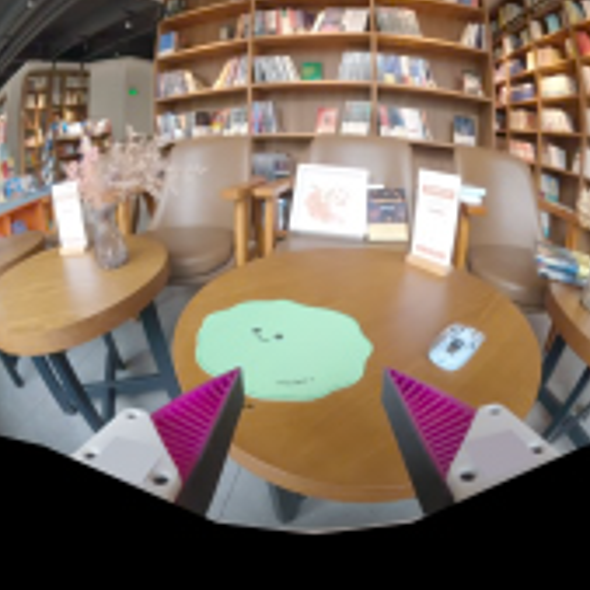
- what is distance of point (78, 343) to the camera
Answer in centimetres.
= 44.5
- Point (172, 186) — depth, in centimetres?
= 131.4
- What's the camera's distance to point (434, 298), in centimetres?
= 52.8
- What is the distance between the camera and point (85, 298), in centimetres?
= 50.8
